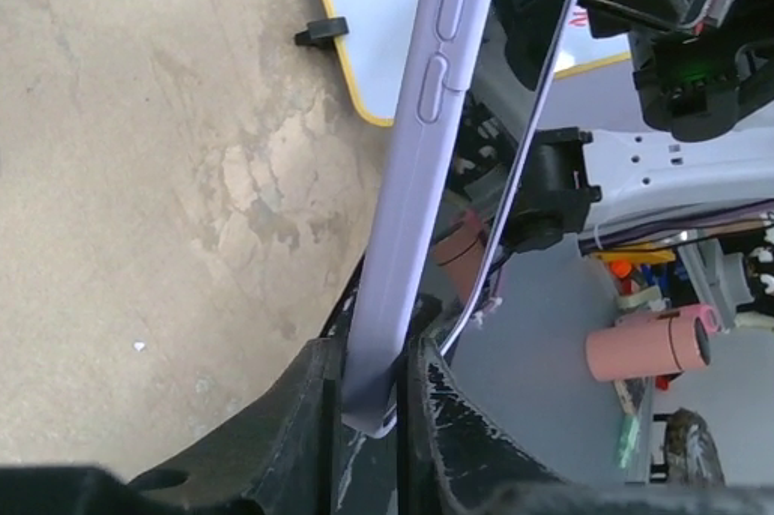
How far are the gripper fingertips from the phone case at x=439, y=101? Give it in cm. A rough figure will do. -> approx 6 centimetres
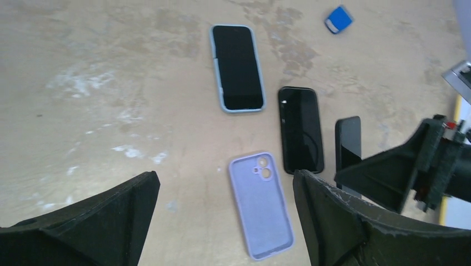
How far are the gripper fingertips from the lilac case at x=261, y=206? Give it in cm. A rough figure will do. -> approx 24 centimetres
